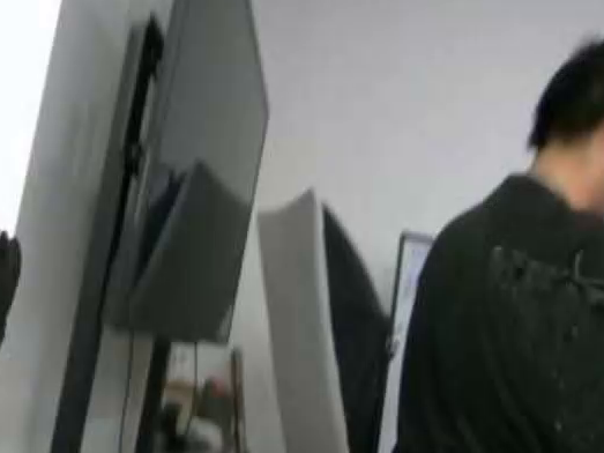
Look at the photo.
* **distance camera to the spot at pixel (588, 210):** 102.4 cm
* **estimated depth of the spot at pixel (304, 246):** 166.1 cm
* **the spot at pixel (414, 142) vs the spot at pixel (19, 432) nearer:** the spot at pixel (19, 432)
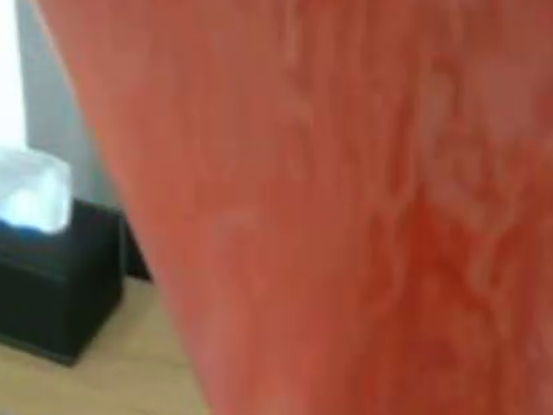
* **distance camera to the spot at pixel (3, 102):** 84.7 cm
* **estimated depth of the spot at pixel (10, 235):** 73.9 cm
